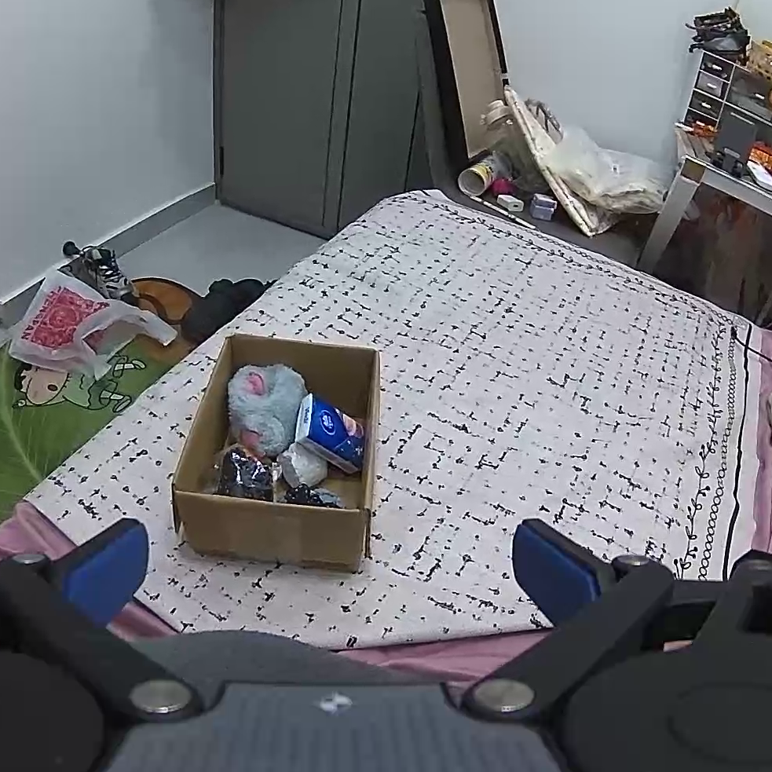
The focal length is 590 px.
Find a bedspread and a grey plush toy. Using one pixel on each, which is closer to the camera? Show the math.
Bedspread: at (554, 384), depth ≈ 68.0 cm
Grey plush toy: at (266, 395), depth ≈ 56.4 cm
Depths: 56.4 < 68.0
Answer: grey plush toy
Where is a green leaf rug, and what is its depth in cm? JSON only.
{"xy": [26, 419], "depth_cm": 117.7}
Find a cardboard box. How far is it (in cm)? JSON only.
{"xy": [218, 526], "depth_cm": 45.5}
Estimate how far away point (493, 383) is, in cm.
67.7
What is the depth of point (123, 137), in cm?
151.9
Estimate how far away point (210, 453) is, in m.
0.532
